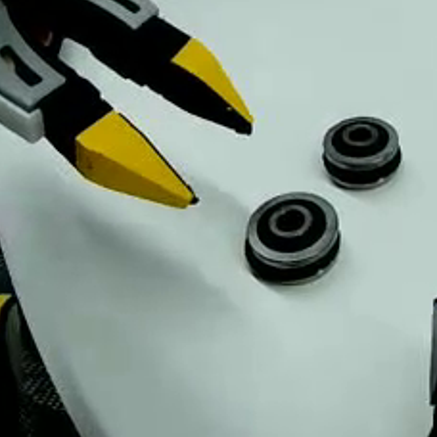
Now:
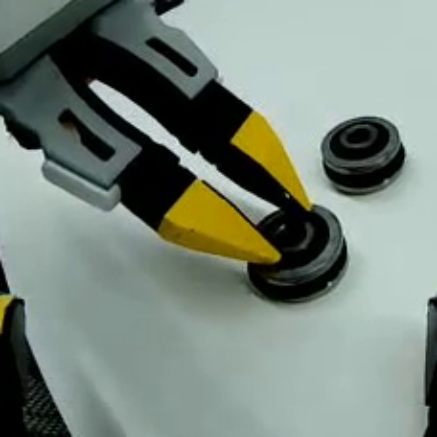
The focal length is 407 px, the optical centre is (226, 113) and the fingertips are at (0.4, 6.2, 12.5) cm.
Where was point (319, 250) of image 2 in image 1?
[316, 238]
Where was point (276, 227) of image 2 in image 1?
[276, 211]
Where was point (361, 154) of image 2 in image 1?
[361, 152]
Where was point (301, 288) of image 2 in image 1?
[295, 272]
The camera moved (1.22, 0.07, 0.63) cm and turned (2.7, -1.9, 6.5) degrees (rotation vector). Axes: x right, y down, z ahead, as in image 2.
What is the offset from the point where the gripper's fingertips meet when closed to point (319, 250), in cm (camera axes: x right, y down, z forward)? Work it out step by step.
Same point in image 1: (316, 238)
Lens distortion: significant, but it mostly cancels in the depth
With the camera's turn undone = (316, 238) rotated by (-2.7, 1.9, -6.5) degrees = (347, 248)
Shift in x = 347 - 319 = 28 px
Pixels from centre = 347 - 226 = 121 px
Depth = (focal length · move right - pixels from centre · move ahead) / shift = (407 · 1.22 - 121 · 0.63) / 28 = (496.54 - 76.23) / 28 = 420.31 / 28 = 15.0 cm
Right of the camera ≈ 3.7 cm
Down from the camera ≈ 5.4 cm
From the fingertips = (right, down, depth) - fingertips = (3.7, 5.4, 15.0) - (0.4, 6.2, 12.5) = (3.3, -0.8, 2.5) cm
Between the fingers? no
